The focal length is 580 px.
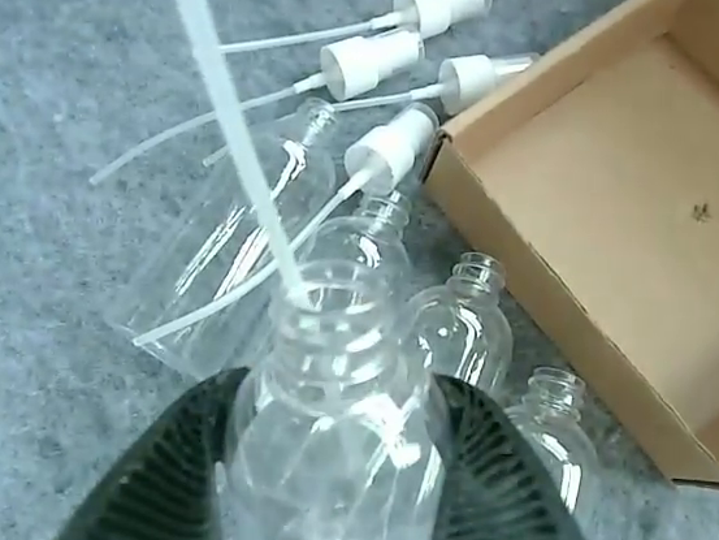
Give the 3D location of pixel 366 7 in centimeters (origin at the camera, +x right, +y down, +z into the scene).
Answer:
(0.3, -12.0, 27.1)

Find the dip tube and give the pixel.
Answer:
(232, 132)

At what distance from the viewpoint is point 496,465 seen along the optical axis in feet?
0.32

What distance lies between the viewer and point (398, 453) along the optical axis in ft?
0.36

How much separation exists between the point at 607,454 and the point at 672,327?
5.8cm

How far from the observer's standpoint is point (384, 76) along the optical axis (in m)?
0.25

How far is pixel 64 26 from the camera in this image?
0.25m

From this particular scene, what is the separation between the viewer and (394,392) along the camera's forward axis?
0.363 feet

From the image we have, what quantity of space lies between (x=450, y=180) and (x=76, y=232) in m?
0.14

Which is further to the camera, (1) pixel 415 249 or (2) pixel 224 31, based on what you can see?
(2) pixel 224 31

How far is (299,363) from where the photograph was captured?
0.11m

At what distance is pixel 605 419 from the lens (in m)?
0.22

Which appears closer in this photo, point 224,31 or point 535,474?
point 535,474

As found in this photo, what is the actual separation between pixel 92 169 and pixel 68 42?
0.06 metres

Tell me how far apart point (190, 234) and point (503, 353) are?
0.415 ft

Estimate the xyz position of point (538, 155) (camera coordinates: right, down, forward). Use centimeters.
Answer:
(7.7, -4.9, 25.3)

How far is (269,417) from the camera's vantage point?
0.359 ft

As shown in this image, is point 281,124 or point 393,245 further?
point 281,124

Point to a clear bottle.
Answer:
(334, 458)
